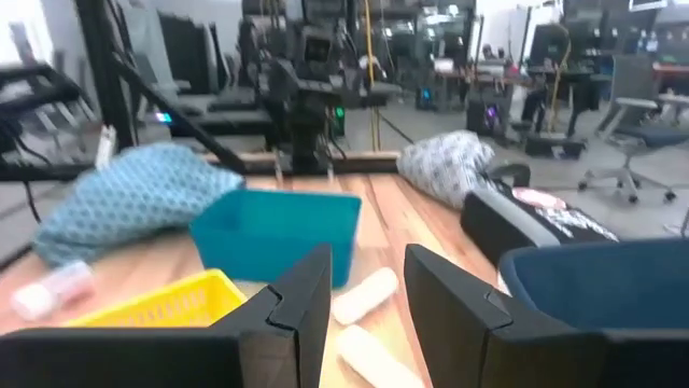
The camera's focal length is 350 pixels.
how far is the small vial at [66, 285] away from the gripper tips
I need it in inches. 15.1 in
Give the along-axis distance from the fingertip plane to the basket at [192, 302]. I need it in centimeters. 15.6 cm
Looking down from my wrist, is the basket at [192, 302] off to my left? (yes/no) yes
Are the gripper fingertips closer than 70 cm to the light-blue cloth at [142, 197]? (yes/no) yes
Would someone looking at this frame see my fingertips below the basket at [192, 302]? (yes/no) no
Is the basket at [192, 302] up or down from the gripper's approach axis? down
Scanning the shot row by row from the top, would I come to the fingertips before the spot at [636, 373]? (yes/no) yes
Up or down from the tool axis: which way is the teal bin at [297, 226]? down
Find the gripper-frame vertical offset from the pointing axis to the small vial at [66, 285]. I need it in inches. down by 6.0 in
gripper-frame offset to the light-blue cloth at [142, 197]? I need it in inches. left by 10.5 in, then down by 4.0 in, then forward by 12.6 in
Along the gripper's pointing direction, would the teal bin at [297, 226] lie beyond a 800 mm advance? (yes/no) no
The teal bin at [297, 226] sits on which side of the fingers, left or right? left
